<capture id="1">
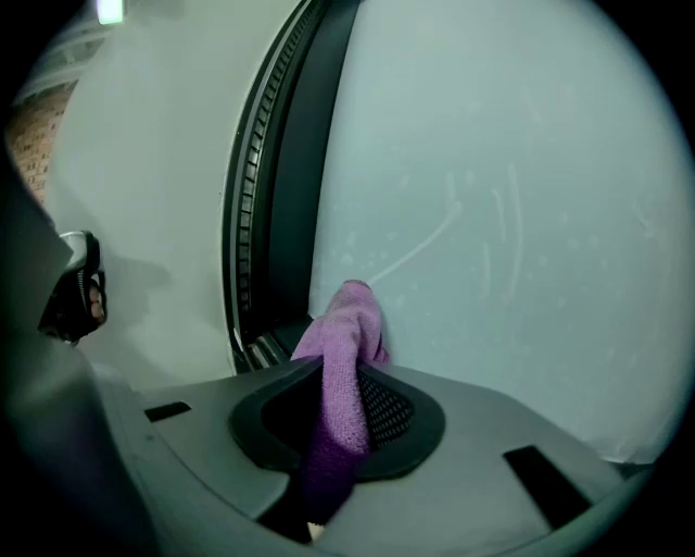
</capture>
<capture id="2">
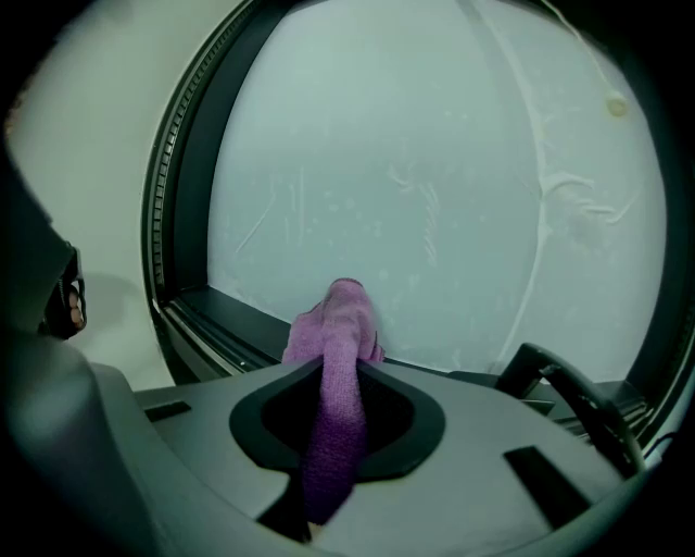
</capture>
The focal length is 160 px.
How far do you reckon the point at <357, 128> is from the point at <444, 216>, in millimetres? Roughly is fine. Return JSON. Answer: {"result_mm": 111}
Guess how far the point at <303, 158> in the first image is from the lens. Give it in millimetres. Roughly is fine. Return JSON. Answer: {"result_mm": 153}
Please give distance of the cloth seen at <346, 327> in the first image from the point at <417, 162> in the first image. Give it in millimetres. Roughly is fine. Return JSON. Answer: {"result_mm": 130}
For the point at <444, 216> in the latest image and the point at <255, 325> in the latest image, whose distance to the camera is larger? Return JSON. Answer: {"result": "point at <255, 325> in the latest image"}
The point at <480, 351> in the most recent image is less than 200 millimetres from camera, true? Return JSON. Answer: {"result": true}
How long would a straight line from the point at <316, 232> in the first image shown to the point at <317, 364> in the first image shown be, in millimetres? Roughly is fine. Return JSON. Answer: {"result_mm": 146}
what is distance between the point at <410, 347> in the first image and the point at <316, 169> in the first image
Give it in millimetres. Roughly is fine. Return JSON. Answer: {"result_mm": 206}
